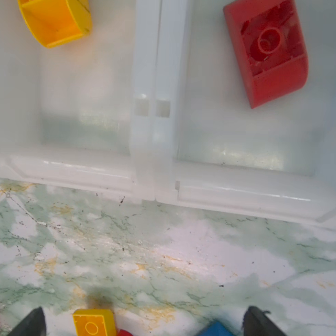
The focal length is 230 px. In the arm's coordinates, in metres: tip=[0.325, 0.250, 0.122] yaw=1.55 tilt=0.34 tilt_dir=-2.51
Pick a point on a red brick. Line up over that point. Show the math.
Red brick: at (266, 45)
Going straight down, the gripper lands at: (166, 225)
Offset right in the image ~ 0.060 m
Offset up in the image ~ 0.120 m
Image right, in the arm's axes = (cos(yaw), sin(yaw)) = (cos(1.55), sin(1.55)) = (0.021, 1.000)
Image up, in the arm's axes = (-sin(yaw), cos(yaw)) = (-1.000, 0.021)
Move = offset right * image right + offset up * image up = 0.060 * (0.021, 1.000) + 0.120 * (-1.000, 0.021) = (-0.119, 0.063) m
New position = tip + move = (0.325, 0.250) + (-0.119, 0.063) = (0.206, 0.313) m
Length of the move = sqrt((-0.119)**2 + 0.063**2) = 0.135 m
Already lined up (within 0.02 m)? 0.135 >= 0.02, so no
